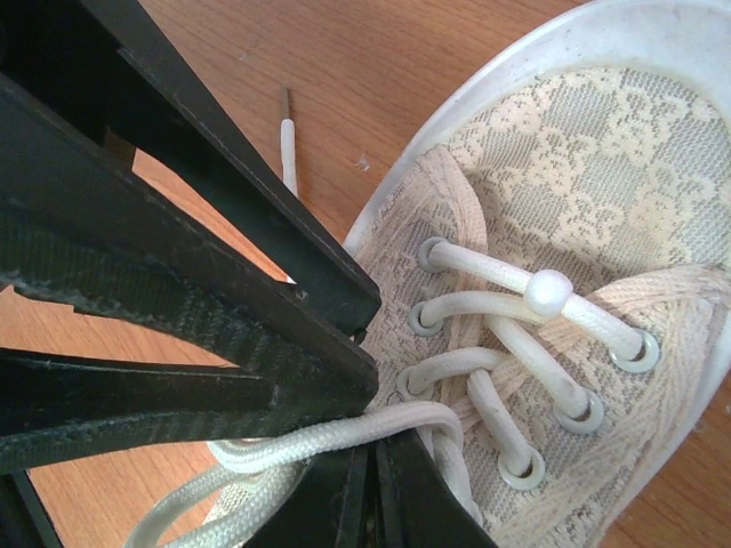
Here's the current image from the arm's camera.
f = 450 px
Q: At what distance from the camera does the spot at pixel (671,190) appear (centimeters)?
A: Roughly 9.3 centimeters.
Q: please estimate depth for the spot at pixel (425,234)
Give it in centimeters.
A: Roughly 11.1 centimeters.
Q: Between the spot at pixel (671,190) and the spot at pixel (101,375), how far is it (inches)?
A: Roughly 4.5 inches.
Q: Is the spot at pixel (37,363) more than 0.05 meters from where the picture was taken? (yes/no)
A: Yes.
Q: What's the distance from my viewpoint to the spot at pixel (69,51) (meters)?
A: Roughly 0.071 meters.
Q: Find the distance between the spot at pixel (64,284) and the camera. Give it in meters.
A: Roughly 0.046 meters.
